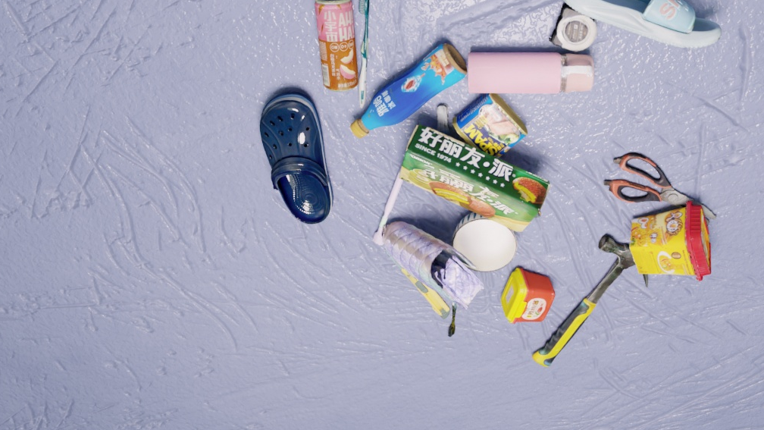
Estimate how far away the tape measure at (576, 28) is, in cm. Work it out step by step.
Edge pixels: (556, 22), (594, 40)
True size across the line of sight ≈ 6.6 cm
Size in pixels = √((594 - 556)² + (40 - 22)²) = 42 px
Focal length ≈ 700 px
Distance from the camera = focal length × true size / size in pixels = 700 × 6.6 / 42 = 110.0 cm
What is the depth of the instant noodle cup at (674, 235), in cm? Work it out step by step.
Edge pixels: (629, 244), (710, 244)
True size across the line of sight ≈ 14.3 cm
Size in pixels = 710 - 629 = 81 px
Distance from the camera = focal length × true size / size in pixels = 700 × 14.3 / 81 = 123.6 cm
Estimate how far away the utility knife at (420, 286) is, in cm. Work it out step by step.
Edge pixels: (398, 261), (446, 318)
True size across the line of sight ≈ 14.5 cm
Size in pixels = √((446 - 398)² + (318 - 261)²) = 75 px
Distance from the camera = focal length × true size / size in pixels = 700 × 14.5 / 75 = 135.3 cm
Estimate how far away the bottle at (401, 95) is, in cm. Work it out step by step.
Edge pixels: (355, 136), (460, 54)
True size across the line of sight ≈ 21.8 cm
Size in pixels = √((460 - 355)² + (136 - 54)²) = 133 px
Distance from the camera = focal length × true size / size in pixels = 700 × 21.8 / 133 = 114.7 cm
